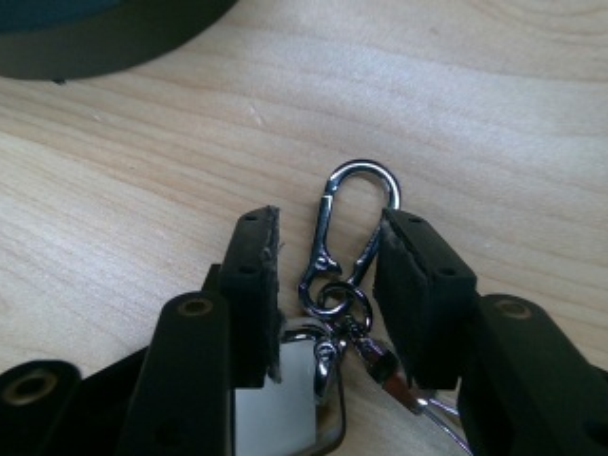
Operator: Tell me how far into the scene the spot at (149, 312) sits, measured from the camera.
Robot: 11.9 centimeters, roughly.
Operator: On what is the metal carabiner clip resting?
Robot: The metal carabiner clip is resting on a light wooden surface.
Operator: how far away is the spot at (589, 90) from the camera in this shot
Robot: Approximately 12.1 centimeters.
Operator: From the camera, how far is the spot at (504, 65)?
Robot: Depth: 12.0 centimeters.
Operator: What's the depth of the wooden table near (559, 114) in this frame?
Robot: Roughly 12.1 centimeters.
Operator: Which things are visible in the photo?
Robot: The photo shows black gripper jaws, a silver carabiner with rings and attached items, a dark rounded object and a light wooden surface.
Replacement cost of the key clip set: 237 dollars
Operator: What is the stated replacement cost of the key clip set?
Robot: 237 dollars
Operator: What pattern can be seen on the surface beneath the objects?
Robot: The surface displays a light wood grain pattern with fine streaks.
